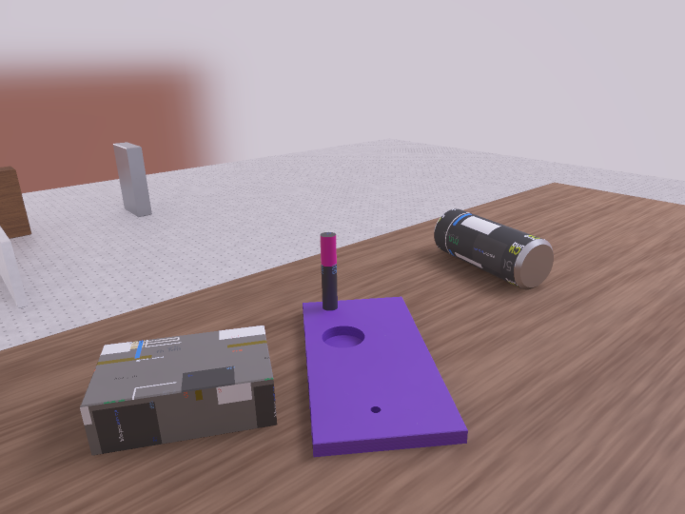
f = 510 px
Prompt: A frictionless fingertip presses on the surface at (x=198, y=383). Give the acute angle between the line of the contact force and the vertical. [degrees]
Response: 1°

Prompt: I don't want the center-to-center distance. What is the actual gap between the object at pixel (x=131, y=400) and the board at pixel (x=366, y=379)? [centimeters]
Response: 2.2 cm

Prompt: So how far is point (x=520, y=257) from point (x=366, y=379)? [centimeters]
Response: 21.9 cm

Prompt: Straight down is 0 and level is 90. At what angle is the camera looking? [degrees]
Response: 69°

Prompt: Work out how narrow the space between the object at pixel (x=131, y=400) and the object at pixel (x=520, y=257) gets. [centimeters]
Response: 25.4 cm

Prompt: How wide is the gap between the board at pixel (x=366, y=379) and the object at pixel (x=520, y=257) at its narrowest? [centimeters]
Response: 10.8 cm

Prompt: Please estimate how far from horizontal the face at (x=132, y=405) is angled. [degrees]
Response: 89°

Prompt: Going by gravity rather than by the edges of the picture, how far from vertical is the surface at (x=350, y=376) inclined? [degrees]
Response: 90°

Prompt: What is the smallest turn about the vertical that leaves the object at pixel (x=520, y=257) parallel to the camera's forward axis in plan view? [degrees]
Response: 28°

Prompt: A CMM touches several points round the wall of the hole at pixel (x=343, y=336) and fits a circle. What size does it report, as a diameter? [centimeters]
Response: 3.5 cm

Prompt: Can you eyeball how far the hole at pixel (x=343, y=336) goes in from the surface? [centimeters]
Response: 0.9 cm

